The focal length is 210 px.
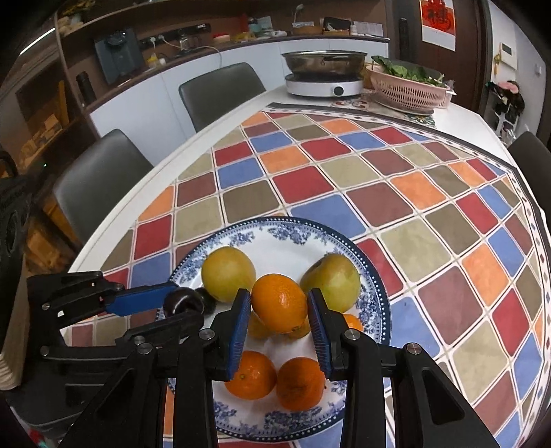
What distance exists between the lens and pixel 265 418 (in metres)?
0.12

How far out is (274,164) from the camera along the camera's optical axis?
1.058 ft

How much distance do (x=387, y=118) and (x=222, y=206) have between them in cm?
43.5

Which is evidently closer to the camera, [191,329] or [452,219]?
[191,329]

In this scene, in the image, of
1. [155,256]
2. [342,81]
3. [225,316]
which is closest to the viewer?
[225,316]

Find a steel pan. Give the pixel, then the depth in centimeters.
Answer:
(322, 62), 40.4 centimeters

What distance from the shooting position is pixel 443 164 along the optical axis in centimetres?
27.7

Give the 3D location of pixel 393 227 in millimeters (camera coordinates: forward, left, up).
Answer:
(217, -131, 12)

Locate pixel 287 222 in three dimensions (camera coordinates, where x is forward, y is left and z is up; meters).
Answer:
(0.227, -0.009, 0.016)

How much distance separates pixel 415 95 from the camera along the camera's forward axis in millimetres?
343

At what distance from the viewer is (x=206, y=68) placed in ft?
2.75

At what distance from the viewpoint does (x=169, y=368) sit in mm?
61

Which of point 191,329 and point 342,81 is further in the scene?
point 342,81

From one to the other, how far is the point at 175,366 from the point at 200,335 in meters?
0.02

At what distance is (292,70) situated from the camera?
502 mm

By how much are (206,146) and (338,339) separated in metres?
0.45

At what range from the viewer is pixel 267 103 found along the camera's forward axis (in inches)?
21.45

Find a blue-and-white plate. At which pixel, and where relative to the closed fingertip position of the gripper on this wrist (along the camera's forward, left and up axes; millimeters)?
[286,238], offset (91, -7, 36)

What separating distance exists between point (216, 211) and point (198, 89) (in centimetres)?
61.4
